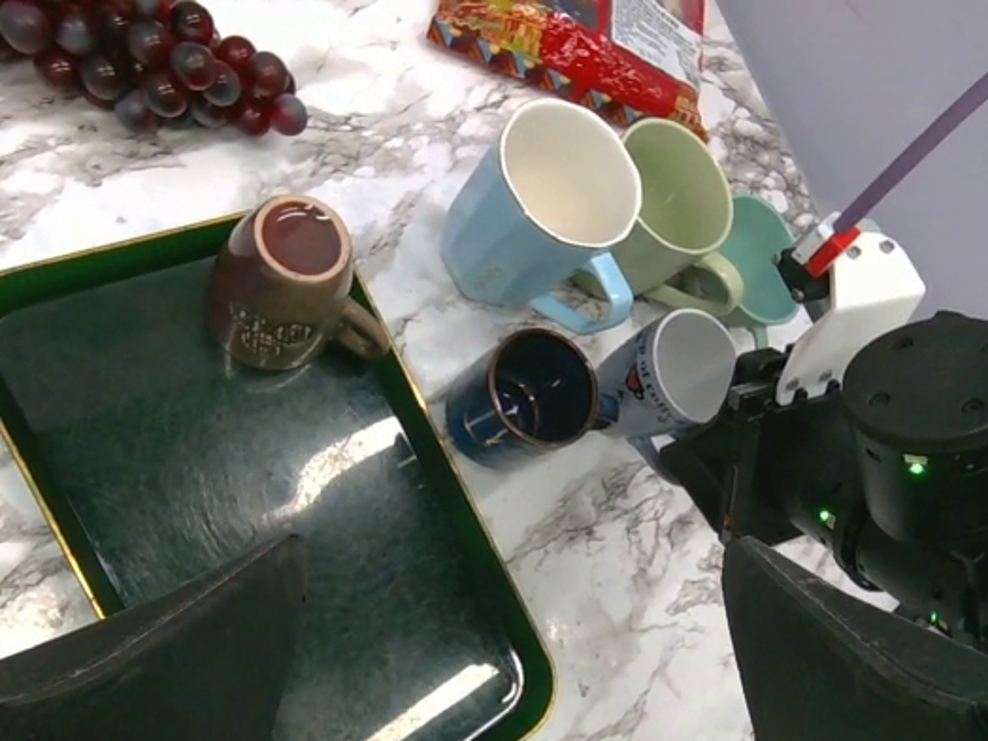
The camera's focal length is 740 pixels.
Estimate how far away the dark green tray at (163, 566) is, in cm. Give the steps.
True span ≈ 18.2 cm
Opposite edges: (98, 614), (434, 435)
Span in the image = √((434 − 98)² + (614 − 435)²) = 381 px
Distance = focal length × true span ÷ span in the image = 740 × 18.2 ÷ 381 = 35.3 cm
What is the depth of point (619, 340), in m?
0.512
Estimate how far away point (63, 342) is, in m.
0.349
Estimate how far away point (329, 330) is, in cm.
37.2
